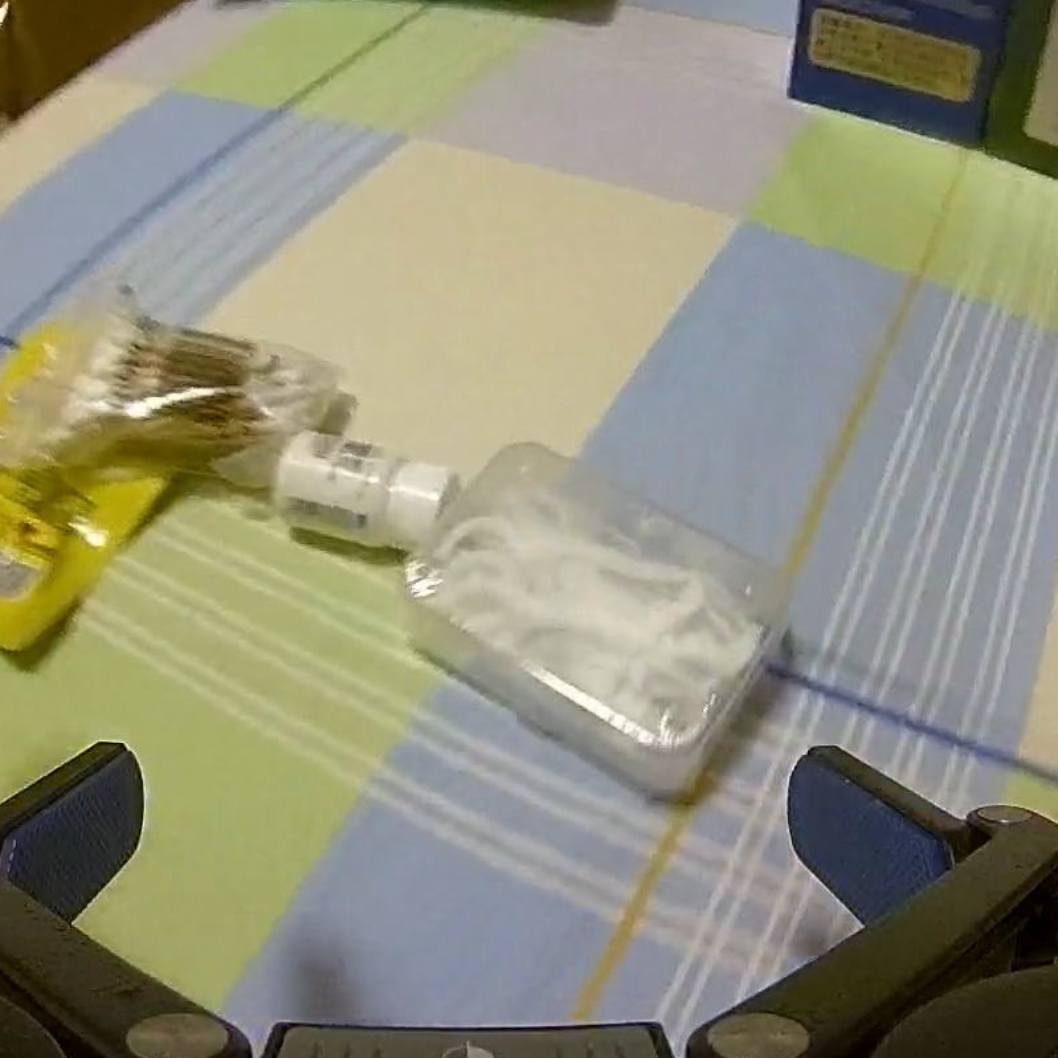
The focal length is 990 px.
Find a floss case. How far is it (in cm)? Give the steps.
Location: (596, 628)
Endpoints: (438, 519), (744, 705)
Apparent size = sqrt((744 - 438)^2 + (705 - 519)^2) = 358 px
Physical size: about 8.6 cm
Distance = focal length * physical size / apparent size = 990 * 8.6 / 358 = 23.8 cm
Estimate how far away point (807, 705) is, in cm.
23.3
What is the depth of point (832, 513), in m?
0.267
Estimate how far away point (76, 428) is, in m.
0.271
